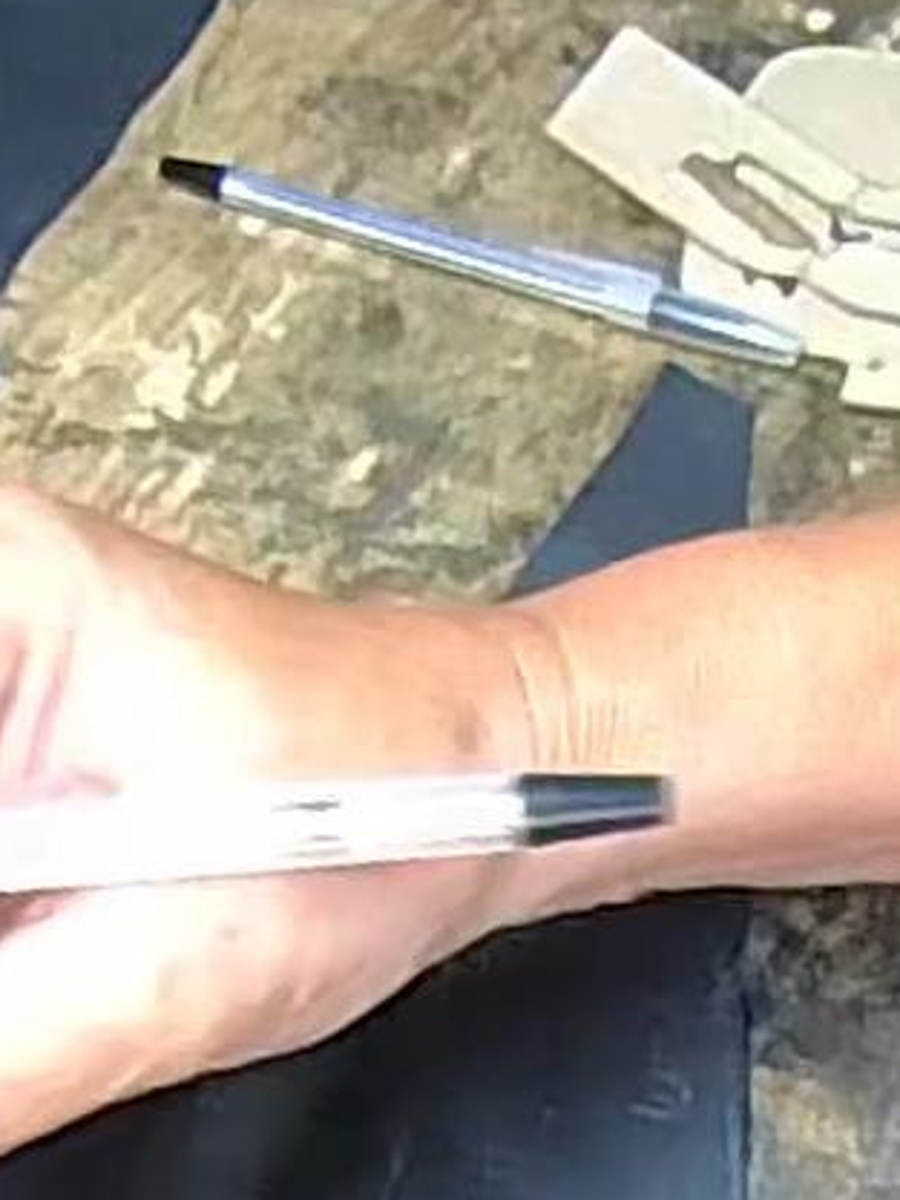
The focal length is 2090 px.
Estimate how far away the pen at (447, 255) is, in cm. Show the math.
Edges: (160, 158), (802, 349)
True span across the view ≈ 14.1 cm
Apparent span = sqrt((802 - 160)^2 + (349 - 158)^2) = 670 px
Distance from the camera = focal length * true span / apparent span = 2090 * 14.1 / 670 = 44.0 cm
